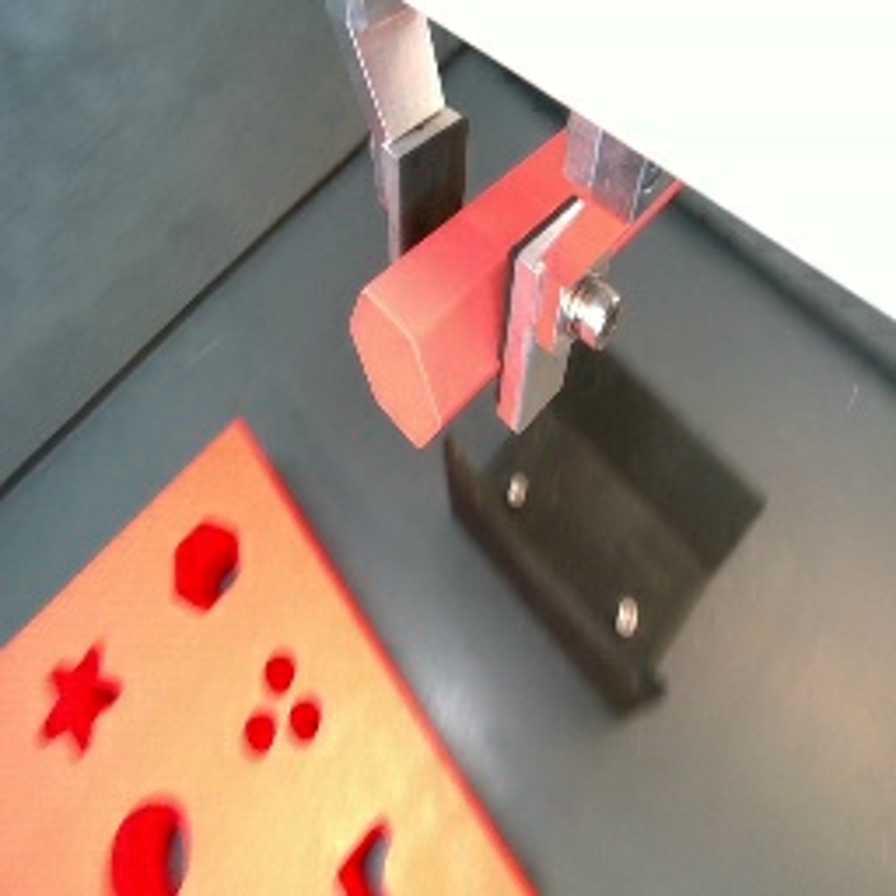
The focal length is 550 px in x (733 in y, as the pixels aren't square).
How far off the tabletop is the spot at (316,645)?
around 5.0 cm

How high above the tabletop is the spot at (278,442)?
around 0.0 cm

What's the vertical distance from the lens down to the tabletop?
around 29.8 cm

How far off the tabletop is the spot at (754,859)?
around 0.0 cm

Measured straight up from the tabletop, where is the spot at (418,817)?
around 5.0 cm

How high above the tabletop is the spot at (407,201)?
around 19.8 cm

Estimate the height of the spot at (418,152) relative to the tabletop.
around 20.5 cm

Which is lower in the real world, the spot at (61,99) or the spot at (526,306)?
the spot at (61,99)

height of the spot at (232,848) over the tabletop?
around 5.0 cm

